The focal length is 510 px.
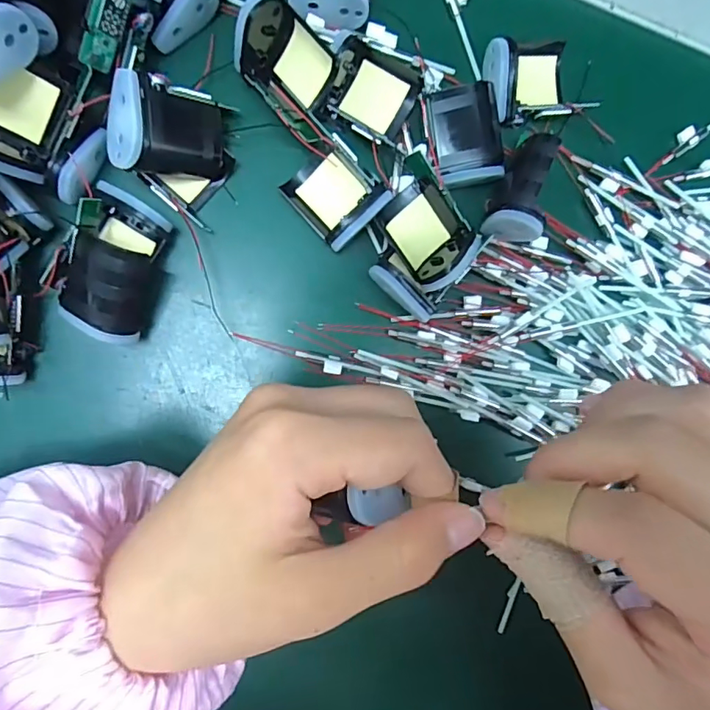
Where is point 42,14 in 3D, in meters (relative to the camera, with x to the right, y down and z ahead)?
(-0.121, -0.132, 0.197)

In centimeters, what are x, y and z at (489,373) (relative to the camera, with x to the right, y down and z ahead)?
(6.7, 0.9, 25.2)

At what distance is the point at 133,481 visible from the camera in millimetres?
174

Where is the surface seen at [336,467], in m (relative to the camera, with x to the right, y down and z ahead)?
(-0.005, 0.030, 0.134)

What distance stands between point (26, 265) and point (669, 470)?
251 mm

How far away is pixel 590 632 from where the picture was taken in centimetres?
14.4

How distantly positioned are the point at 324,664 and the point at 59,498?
179mm

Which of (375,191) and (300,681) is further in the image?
(300,681)

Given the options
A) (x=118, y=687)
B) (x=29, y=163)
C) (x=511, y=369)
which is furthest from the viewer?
(x=511, y=369)

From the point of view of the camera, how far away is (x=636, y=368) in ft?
0.826

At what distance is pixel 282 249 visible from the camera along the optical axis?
0.254 meters

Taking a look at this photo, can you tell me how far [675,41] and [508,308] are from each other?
168 millimetres

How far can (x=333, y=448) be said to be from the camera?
0.134 meters

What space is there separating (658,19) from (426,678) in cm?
36.5

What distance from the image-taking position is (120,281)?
8.16 inches

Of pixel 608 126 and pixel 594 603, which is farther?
pixel 608 126

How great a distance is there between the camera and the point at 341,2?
0.231 metres

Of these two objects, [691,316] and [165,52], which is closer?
[165,52]

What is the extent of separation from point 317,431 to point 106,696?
90 millimetres

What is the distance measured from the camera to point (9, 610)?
124 mm

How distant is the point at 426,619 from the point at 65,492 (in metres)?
0.207

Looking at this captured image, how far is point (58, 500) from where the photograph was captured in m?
0.148

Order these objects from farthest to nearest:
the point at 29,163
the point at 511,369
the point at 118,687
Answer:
the point at 511,369 > the point at 29,163 > the point at 118,687
